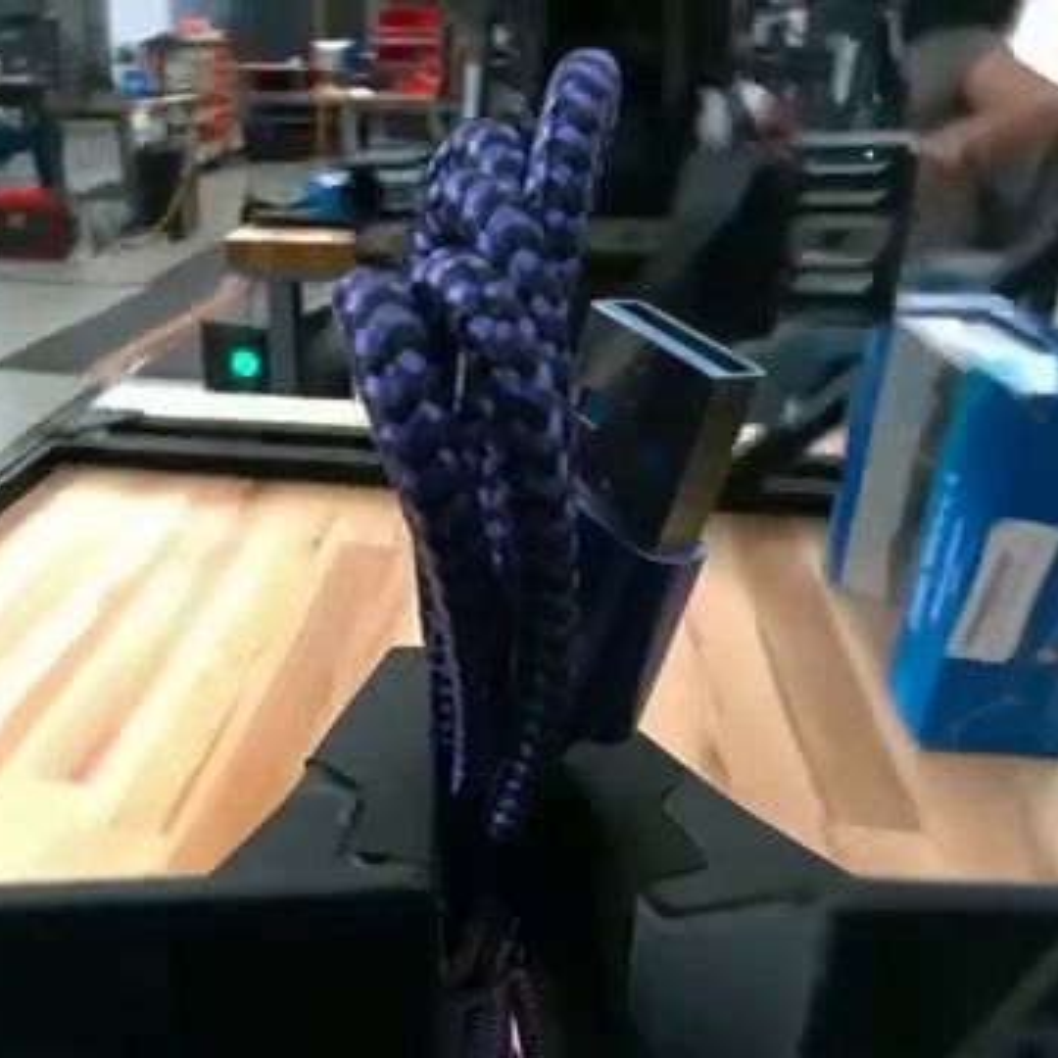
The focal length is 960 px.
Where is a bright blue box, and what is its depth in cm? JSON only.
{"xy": [1006, 545], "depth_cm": 38.9}
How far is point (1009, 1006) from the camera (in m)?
0.037
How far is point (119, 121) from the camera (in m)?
5.086
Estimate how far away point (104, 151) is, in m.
5.220
